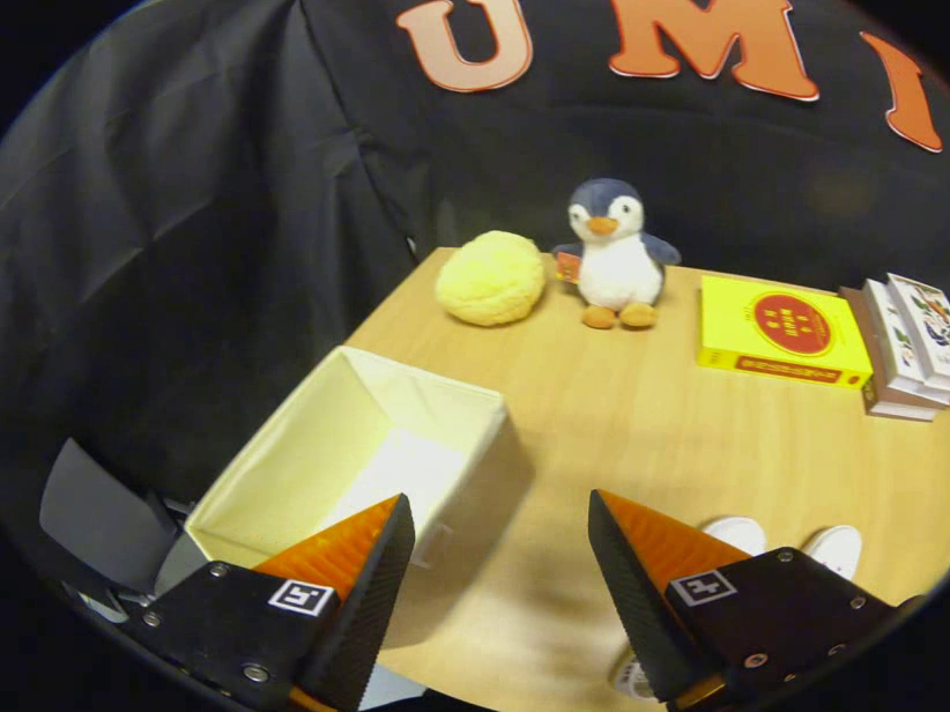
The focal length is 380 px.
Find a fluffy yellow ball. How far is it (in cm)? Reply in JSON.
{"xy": [488, 288], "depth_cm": 51.7}
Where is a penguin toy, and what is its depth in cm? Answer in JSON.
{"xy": [622, 253], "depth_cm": 47.0}
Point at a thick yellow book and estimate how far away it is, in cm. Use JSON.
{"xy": [781, 332], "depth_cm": 39.8}
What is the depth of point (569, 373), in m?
0.478
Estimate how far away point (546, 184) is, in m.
0.723
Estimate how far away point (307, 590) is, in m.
0.064
